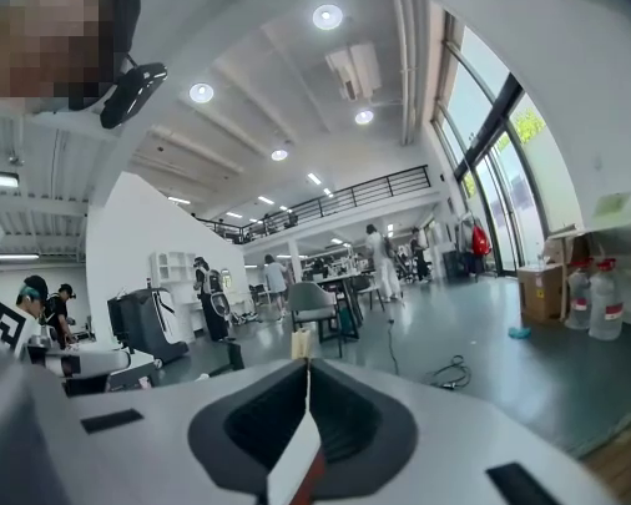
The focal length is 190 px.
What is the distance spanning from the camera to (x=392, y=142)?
608.2 centimetres

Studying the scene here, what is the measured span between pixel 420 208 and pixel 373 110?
3.655 m

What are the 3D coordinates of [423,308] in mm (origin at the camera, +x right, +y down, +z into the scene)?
(1658, 840, 2562)

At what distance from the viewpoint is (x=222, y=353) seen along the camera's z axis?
229.8cm

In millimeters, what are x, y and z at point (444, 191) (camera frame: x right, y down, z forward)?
(3708, -1809, 4704)

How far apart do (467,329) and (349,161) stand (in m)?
6.630

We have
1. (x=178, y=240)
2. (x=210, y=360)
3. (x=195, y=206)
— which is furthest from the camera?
(x=195, y=206)

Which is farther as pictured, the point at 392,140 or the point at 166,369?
the point at 392,140

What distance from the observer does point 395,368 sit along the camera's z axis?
1226mm

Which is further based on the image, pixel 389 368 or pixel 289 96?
pixel 289 96

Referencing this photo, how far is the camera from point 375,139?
626.9 cm

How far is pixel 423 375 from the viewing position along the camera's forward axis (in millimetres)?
1030

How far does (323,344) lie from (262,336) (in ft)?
4.637

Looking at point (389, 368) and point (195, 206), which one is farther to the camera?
point (195, 206)

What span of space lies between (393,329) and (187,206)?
10.250 meters

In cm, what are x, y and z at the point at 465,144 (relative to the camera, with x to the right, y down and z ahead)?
(334.8, -248.5, 325.1)

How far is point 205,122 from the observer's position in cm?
510.5

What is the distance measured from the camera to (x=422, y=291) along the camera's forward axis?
3835 millimetres

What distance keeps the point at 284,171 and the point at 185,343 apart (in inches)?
277.13

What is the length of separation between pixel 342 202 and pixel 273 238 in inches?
118.13

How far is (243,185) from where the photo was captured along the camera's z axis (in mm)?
7981

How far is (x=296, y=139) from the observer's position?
21.706ft

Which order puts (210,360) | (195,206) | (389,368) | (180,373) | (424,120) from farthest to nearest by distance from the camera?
(195,206)
(424,120)
(210,360)
(180,373)
(389,368)
